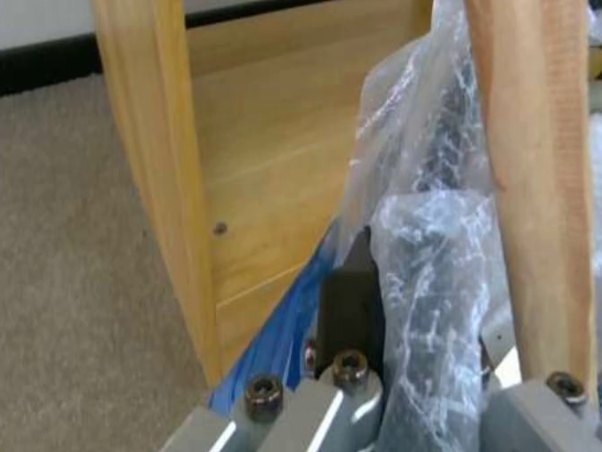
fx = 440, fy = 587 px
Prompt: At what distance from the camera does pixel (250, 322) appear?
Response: 434 millimetres

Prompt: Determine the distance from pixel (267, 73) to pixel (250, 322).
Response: 307 millimetres

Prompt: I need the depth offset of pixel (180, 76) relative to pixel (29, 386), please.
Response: -155 millimetres

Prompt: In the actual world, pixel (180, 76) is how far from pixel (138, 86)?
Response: 120 millimetres

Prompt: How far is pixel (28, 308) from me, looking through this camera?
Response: 532 millimetres

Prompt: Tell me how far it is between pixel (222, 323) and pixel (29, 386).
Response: 223 millimetres

